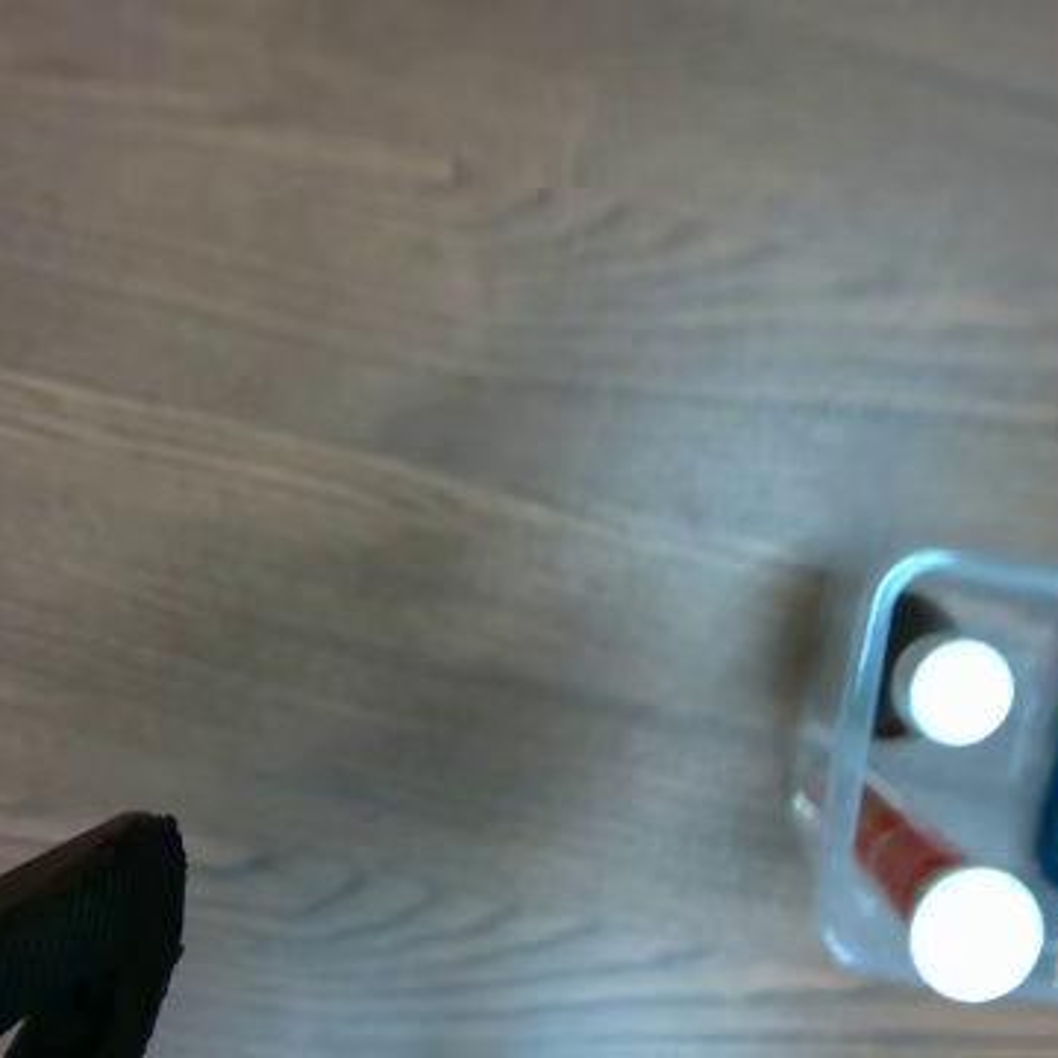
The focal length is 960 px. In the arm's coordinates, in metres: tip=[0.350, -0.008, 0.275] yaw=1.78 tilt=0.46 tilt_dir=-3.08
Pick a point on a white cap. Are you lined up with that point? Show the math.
White cap: at (974, 936)
Spot straight below the gripper: (580, 614)
Offset right in the image ≈ 0.100 m
Offset up in the image ≈ -0.070 m
Image right, in the arm's axes = (cos(yaw), sin(yaw)) = (cos(1.78), sin(1.78)) = (-0.208, 0.978)
Image up, in the arm's axes = (-sin(yaw), cos(yaw)) = (-0.978, -0.208)
Move = offset right · image right + offset up · image up = 0.100 · (-0.208, 0.978) + (-0.070) · (-0.978, -0.208) = (0.048, 0.112) m
New position = tip + move = (0.350, -0.008) + (0.048, 0.112) = (0.398, 0.104) m
Distance to move = √(0.048² + 0.112²) = 0.122 m
Lined up (within 0.02 m)? 0.122 ≥ 0.02, so no
